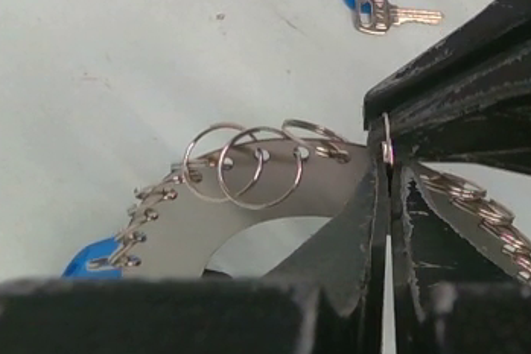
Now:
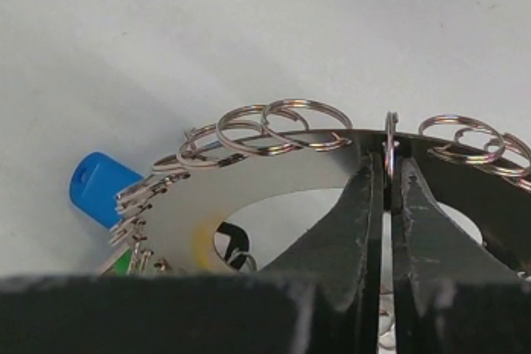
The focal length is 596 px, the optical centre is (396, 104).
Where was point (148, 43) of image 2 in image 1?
[172, 149]
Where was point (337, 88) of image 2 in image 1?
hidden
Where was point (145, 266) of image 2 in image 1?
hidden
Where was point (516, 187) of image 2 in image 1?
moved
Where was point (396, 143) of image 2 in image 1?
moved
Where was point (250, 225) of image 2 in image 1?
hidden
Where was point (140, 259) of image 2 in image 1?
hidden
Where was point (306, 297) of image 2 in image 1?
on the gripper
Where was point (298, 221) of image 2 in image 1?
hidden
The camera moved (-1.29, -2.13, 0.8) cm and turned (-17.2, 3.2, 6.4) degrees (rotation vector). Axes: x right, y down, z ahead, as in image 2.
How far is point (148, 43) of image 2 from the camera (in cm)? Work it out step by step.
Same point in image 1: (172, 149)
Lens distortion: small
Corrected for the turn = (172, 149) rotated by (17.2, -3.2, -6.4) degrees = (125, -5)
Shift in y = -5 - 43 = -48 px
Pixels from centre = -5 - 104 = -109 px
Depth = (focal length × move down - pixels from centre × move ahead) / shift = (596 × (-2.13) - (-109) × 0.8) / (-48) = (-1269.48 - (-87.2)) / (-48) = -1182.28 / (-48) = 24.6 cm
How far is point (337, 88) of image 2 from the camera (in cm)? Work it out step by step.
Same point in image 1: hidden, so can't triangulate
Depth by eye ≈ 27.1 cm
